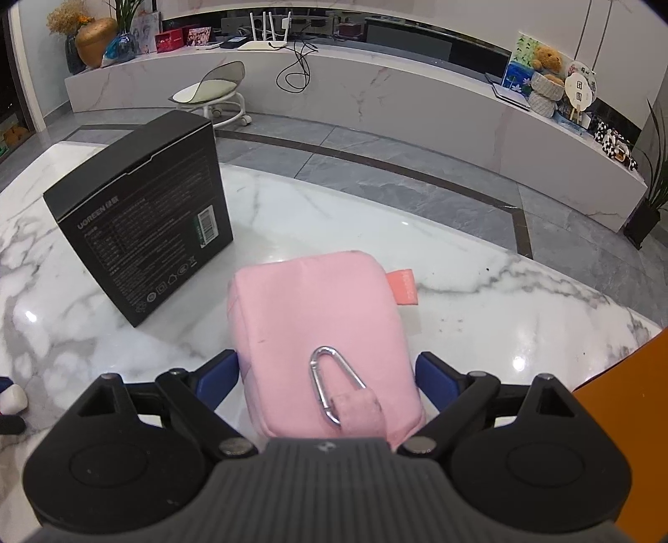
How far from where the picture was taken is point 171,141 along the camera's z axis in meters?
0.14

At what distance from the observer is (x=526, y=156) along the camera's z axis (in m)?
0.97

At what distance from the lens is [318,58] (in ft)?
3.17

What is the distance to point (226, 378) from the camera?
114mm

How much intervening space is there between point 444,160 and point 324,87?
1.795 ft

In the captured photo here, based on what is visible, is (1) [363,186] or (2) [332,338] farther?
(1) [363,186]

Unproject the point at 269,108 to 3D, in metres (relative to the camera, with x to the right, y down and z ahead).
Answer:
(-0.254, -0.754, 1.199)

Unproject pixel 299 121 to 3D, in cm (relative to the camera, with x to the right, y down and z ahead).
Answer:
(-11.8, -67.4, 119.7)

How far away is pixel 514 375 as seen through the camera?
177mm

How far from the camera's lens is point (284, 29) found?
3.419 ft

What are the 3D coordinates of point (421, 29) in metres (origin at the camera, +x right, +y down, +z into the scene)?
(0.446, -1.211, 1.090)

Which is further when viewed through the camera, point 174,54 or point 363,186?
point 174,54

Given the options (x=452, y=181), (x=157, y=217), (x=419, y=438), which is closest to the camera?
(x=419, y=438)

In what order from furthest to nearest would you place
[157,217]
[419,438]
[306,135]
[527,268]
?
1. [306,135]
2. [527,268]
3. [157,217]
4. [419,438]

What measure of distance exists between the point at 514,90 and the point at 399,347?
140.0 cm

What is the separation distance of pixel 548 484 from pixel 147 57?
1.91m

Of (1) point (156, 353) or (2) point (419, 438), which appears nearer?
(2) point (419, 438)

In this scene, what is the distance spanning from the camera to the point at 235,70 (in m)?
0.96

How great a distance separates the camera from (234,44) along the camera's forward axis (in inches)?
41.42

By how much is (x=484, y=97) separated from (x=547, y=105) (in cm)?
28.9

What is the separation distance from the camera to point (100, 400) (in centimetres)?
6.8

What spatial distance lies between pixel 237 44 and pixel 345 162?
31.46 inches

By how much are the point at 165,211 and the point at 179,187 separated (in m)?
0.01
